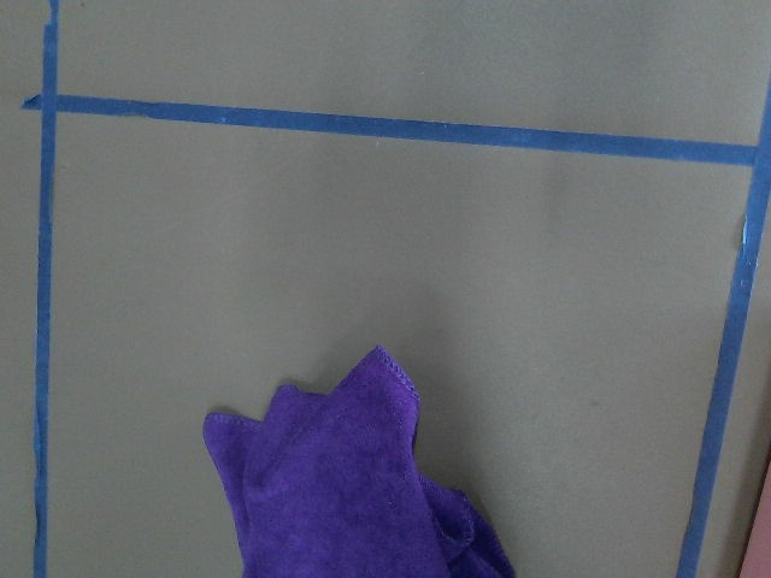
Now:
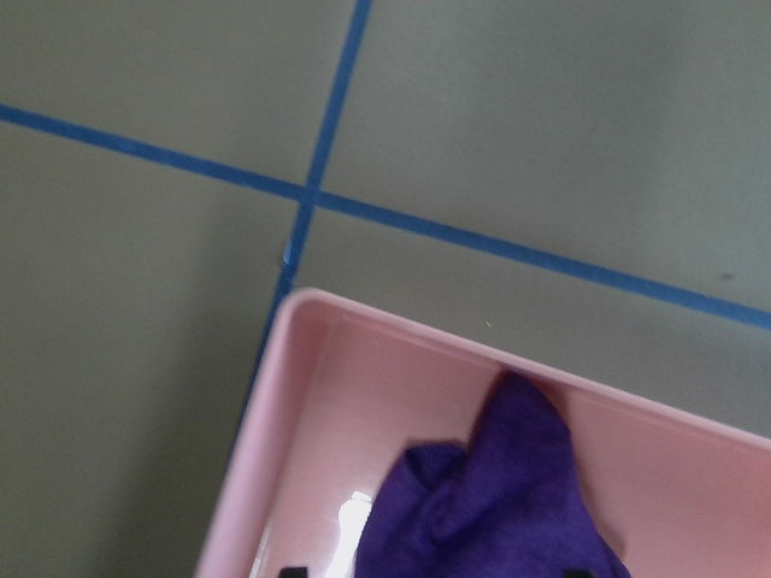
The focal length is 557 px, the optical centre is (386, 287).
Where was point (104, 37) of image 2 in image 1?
out of view
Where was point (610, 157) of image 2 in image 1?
out of view
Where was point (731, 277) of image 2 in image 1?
out of view
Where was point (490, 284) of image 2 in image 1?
out of view
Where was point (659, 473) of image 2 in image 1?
out of view
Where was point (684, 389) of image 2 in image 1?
out of view
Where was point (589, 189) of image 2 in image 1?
out of view
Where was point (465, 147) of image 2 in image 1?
out of view
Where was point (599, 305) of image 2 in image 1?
out of view
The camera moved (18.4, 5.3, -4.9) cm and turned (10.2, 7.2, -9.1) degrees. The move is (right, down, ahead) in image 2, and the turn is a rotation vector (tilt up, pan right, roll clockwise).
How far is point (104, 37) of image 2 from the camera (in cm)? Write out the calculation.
In image 1: out of view, so can't triangulate
Depth by eye ≈ 36.6 cm
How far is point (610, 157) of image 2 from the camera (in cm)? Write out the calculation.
In image 1: out of view, so can't triangulate
Depth by eye ≈ 34.6 cm
